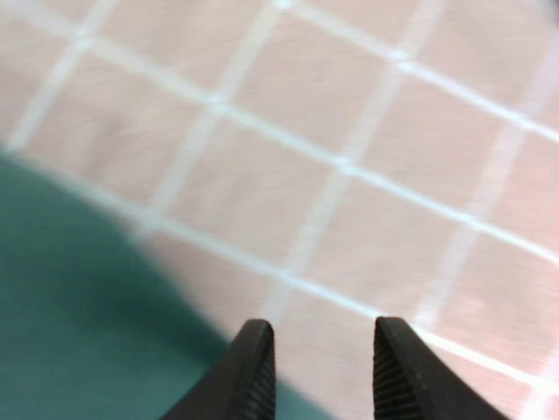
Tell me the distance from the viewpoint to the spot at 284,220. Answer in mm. 166
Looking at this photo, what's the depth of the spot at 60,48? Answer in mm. 166
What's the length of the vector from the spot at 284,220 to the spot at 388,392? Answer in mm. 75
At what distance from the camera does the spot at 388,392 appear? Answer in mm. 101
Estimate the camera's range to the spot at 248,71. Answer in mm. 170
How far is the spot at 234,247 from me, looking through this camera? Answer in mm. 164
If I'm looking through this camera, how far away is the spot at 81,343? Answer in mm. 151
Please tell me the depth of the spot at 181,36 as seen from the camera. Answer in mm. 169
